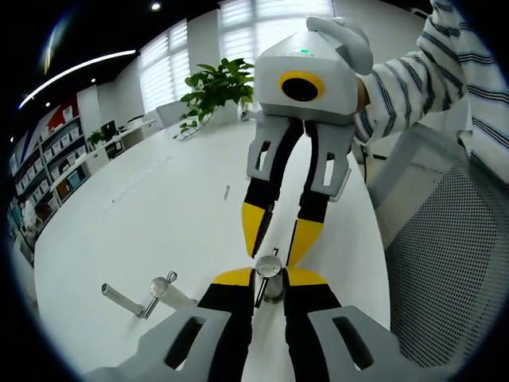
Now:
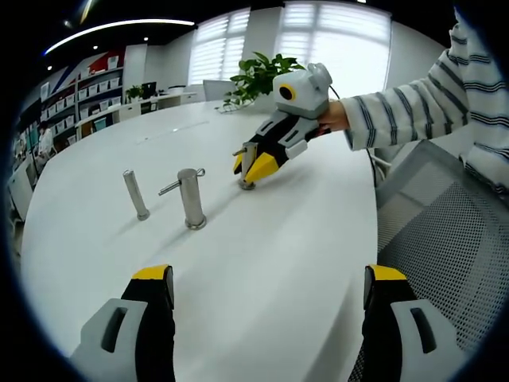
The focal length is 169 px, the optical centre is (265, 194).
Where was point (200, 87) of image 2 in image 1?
[156, 114]
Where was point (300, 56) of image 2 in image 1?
[247, 53]
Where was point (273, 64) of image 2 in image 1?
[221, 71]
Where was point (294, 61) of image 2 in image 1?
[242, 62]
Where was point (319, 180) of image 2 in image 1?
hidden
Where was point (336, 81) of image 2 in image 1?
hidden
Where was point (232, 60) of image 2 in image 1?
[182, 75]
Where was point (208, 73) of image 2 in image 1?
[162, 96]
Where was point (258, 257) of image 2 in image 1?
[267, 332]
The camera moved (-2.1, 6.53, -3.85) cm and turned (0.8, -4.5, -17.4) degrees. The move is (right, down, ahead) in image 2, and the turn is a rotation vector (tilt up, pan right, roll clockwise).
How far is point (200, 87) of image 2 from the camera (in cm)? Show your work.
Same point in image 1: (156, 114)
Lens distortion: too large to triangulate
Estimated depth ≈ 296.4 cm
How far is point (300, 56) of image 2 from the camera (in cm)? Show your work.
Same point in image 1: (247, 53)
Lens distortion: too large to triangulate
Estimated depth ≈ 181.5 cm
